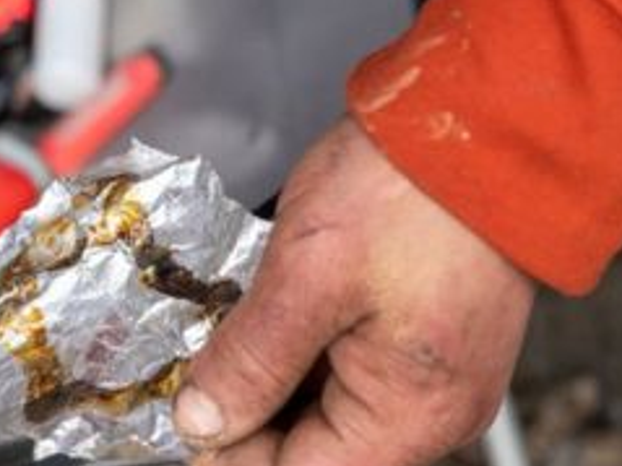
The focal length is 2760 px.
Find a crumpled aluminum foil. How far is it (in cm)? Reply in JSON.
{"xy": [105, 305], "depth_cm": 90.9}
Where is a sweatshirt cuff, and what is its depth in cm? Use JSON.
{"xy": [537, 110], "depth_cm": 85.7}
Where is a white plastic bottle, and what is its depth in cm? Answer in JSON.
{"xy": [71, 37], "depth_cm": 117.8}
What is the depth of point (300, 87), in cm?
108.5
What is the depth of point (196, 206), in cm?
91.2
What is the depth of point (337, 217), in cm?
86.8
